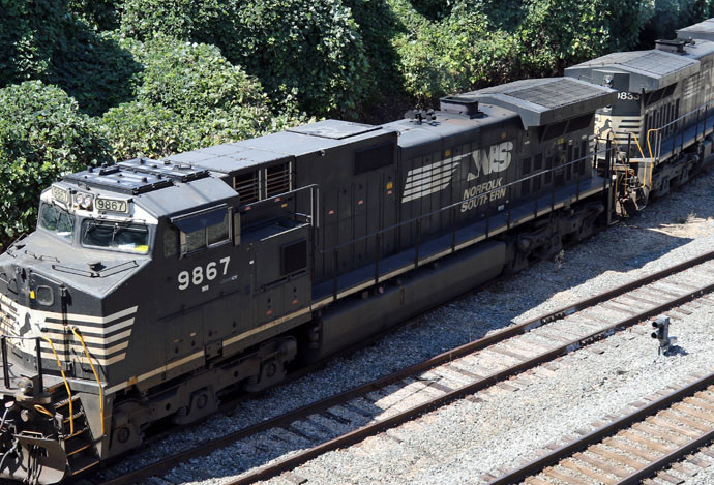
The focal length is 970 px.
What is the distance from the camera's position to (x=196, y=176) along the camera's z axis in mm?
11380

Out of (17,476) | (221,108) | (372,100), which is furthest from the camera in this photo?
(372,100)

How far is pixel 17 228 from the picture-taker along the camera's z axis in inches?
510

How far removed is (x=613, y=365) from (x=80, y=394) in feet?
24.8

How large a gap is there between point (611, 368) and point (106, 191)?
7512 mm

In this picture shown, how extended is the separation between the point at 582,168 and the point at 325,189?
7481mm

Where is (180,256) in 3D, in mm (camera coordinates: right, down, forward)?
(-1961, 160, 10752)

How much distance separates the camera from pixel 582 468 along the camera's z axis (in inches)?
439

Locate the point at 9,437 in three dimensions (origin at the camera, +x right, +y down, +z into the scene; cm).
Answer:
(-376, 211, 1050)

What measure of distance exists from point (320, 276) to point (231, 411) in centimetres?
232

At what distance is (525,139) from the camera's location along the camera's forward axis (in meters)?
17.1

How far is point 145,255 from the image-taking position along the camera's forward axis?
10489 mm

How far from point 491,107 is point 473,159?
4.86 ft

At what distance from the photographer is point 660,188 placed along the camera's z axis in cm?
2167

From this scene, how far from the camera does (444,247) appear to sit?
50.4ft

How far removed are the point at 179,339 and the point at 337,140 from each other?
12.9ft

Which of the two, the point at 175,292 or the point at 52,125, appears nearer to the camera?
the point at 175,292

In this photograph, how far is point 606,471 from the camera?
36.4 feet

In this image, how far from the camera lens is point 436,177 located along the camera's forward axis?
50.4 ft

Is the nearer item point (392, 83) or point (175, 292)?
point (175, 292)

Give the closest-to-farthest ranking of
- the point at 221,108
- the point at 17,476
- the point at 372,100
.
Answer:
the point at 17,476, the point at 221,108, the point at 372,100

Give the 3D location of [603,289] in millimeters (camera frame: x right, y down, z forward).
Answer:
(4321, 814, 16886)

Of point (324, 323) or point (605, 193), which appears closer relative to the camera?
point (324, 323)
